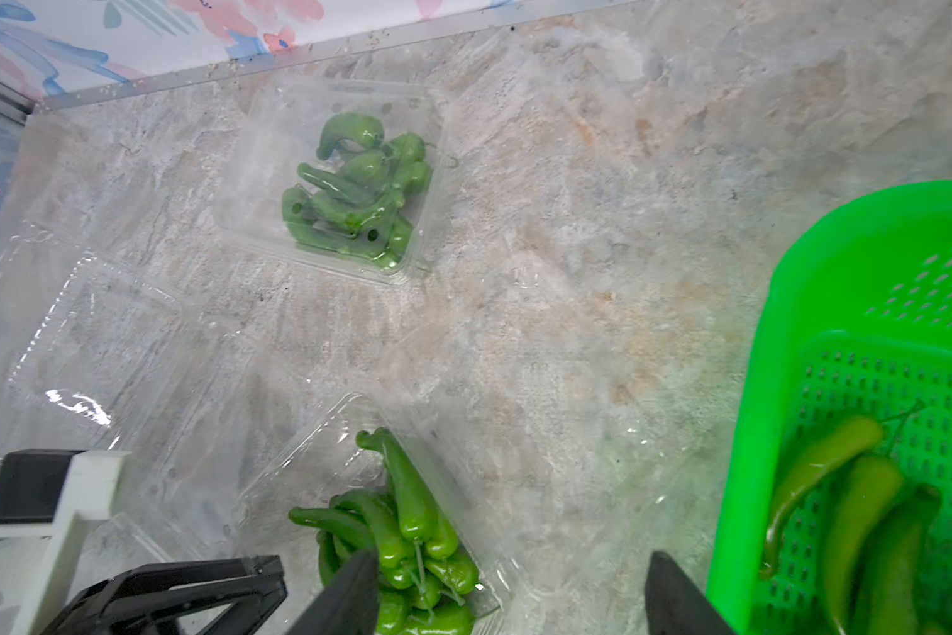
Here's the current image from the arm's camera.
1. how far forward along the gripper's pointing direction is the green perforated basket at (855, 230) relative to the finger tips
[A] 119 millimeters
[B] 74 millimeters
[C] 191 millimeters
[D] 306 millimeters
A
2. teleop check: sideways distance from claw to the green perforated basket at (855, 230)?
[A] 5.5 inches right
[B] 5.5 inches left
A
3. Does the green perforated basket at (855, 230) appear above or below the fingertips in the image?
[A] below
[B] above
B
